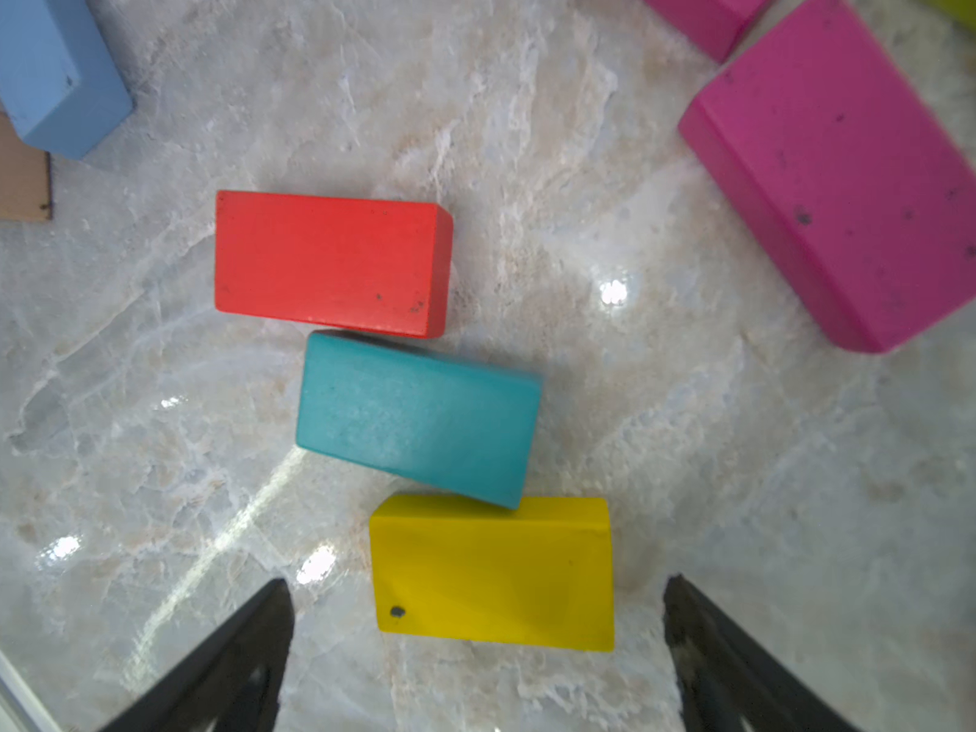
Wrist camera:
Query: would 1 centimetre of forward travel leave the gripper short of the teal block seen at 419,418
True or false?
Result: True
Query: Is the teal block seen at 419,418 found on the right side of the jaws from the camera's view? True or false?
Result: False
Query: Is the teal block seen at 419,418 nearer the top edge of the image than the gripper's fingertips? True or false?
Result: True
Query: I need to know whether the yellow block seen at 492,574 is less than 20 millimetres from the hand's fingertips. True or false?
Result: True
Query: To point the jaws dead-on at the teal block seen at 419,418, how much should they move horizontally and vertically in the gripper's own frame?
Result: Left by 17 millimetres; up by 32 millimetres
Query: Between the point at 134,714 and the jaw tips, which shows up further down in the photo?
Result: The point at 134,714
